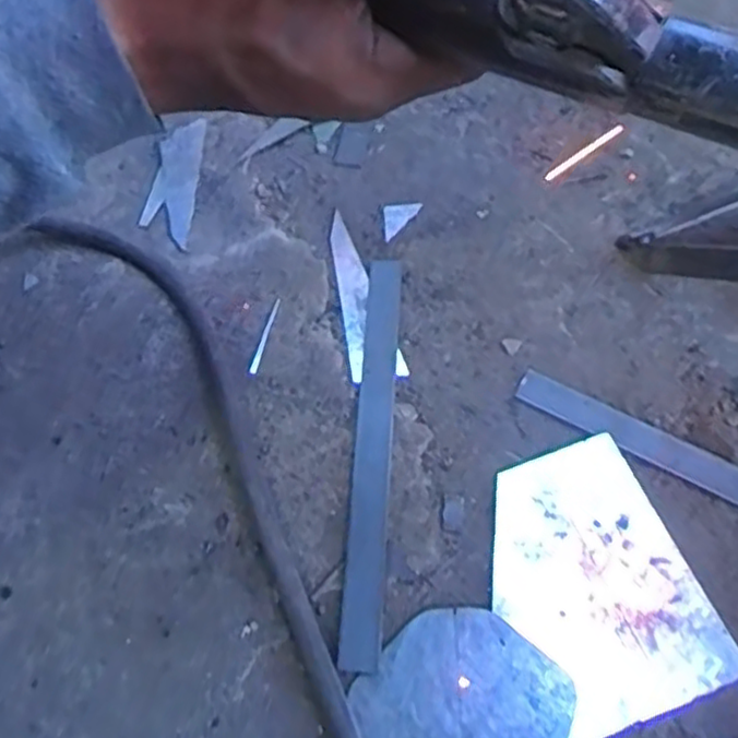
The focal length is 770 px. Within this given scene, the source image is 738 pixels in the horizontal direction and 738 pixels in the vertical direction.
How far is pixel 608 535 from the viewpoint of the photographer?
18.13 inches

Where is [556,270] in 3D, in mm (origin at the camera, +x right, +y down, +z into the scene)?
(139, -73, 568)

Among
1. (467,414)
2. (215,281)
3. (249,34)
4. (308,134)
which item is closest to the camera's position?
(249,34)

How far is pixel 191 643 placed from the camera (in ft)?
1.453

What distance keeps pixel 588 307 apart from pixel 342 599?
26.9cm

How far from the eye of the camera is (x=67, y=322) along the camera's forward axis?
0.567 m

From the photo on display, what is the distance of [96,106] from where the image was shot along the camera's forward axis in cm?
24.0

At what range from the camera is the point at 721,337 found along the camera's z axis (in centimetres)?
53.2

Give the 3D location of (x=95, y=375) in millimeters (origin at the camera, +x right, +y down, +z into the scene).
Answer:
(-192, 4, 540)

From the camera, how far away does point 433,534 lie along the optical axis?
467 millimetres

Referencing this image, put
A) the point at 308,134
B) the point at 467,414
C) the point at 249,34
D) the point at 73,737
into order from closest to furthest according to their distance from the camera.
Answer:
the point at 249,34
the point at 73,737
the point at 467,414
the point at 308,134

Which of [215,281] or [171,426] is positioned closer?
[171,426]

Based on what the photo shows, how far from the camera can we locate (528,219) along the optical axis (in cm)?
59.4

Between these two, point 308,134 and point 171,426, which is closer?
point 171,426

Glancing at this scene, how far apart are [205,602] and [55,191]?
28.3 centimetres

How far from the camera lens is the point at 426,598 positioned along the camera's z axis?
0.451 metres

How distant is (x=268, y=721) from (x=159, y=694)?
0.063 m

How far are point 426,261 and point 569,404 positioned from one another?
153 mm

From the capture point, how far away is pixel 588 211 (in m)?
0.593

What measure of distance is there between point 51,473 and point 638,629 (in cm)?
37.5

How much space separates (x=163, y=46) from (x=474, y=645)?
34.3cm

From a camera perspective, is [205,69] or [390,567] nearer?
[205,69]

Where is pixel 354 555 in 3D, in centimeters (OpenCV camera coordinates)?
(-0.9, 11.1, 45.9)
